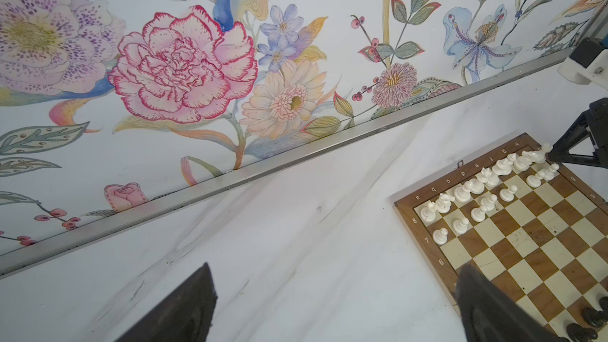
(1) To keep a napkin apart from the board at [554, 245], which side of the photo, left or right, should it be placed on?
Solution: Left.
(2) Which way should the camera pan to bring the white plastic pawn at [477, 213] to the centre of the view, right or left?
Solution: Right.
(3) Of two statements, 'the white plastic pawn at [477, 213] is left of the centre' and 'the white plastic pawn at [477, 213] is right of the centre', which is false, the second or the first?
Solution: The first.
